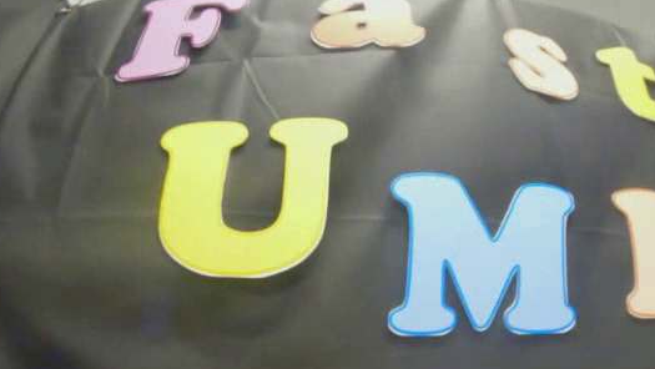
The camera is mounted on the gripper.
(1) Give me the direct distance from the spot at 271,96 to the spot at 488,242. Answer in millimetres. Answer in a sentence.
Solution: It's about 545 mm.
(2) Where along the depth axis is the spot at 488,242, counting from the camera, in millimetres? Tell me briefly.
Solution: Maybe 697 mm.
(3) what depth is the spot at 559,196 at
Answer in millimetres. Tell me briefly.
Solution: Approximately 744 mm.
